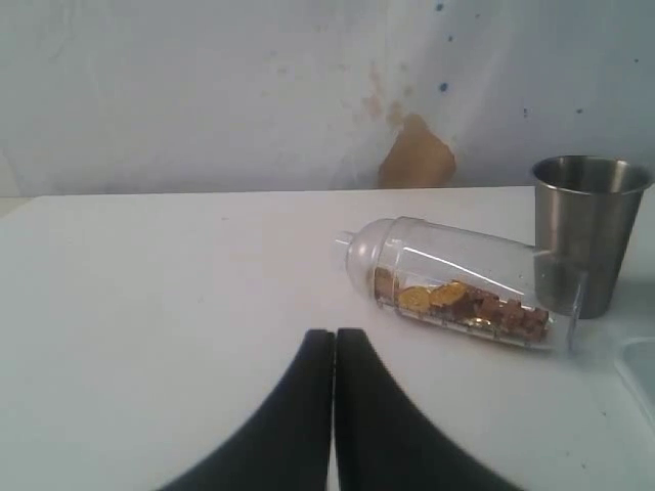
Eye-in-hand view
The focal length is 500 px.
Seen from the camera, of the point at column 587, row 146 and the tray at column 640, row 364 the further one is the point at column 587, row 146.
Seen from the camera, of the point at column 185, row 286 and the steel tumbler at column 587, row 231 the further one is the point at column 185, row 286.
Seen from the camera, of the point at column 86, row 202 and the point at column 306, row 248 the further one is the point at column 86, row 202.
